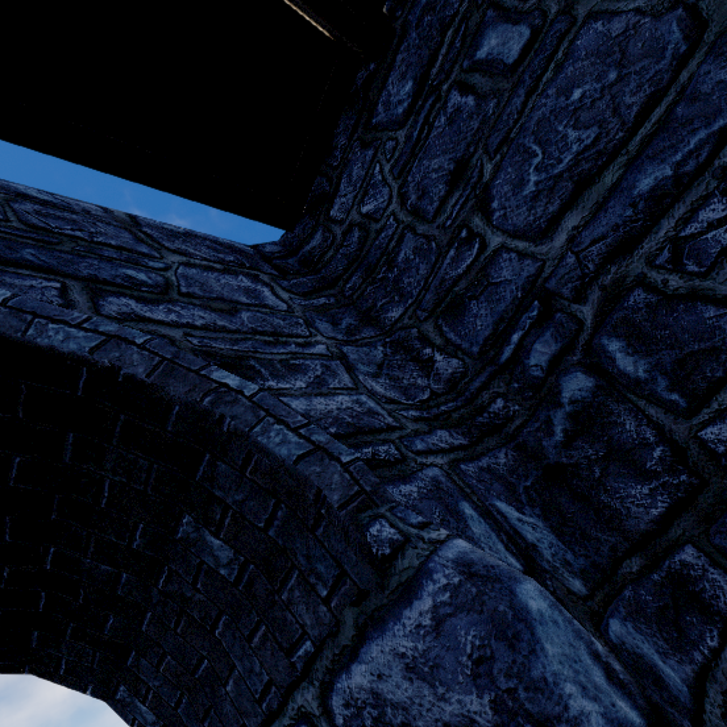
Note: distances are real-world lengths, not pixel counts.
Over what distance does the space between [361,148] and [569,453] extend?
2839 mm

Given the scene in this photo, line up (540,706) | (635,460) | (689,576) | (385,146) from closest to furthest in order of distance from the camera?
(540,706) → (689,576) → (635,460) → (385,146)

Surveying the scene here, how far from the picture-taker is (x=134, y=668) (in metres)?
2.05

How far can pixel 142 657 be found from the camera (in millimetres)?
2006

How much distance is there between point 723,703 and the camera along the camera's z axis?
1.58 m

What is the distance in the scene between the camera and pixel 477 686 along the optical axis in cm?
104

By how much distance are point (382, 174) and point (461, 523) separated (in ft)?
8.99

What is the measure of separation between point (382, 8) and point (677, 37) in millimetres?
2098

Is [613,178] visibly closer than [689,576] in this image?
No

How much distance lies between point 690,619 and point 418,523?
1.42m

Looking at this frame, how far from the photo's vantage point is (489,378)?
2.72m

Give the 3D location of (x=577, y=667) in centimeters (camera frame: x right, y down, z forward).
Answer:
(53, 76, 104)

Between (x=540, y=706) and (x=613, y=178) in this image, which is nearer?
(x=540, y=706)

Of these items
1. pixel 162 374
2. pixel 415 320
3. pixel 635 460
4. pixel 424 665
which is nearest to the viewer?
pixel 424 665

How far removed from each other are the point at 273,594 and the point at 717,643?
1863 millimetres

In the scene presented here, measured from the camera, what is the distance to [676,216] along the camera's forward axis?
216 centimetres

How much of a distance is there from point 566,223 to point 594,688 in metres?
2.24

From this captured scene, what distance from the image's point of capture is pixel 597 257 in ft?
7.82

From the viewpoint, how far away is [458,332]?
2920mm

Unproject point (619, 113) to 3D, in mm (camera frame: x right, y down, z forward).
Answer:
(1339, -1306, 2347)

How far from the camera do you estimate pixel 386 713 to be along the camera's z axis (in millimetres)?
1210

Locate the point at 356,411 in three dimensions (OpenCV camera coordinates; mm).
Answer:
(-42, 254, 2187)

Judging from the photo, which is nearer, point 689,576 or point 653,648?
point 653,648
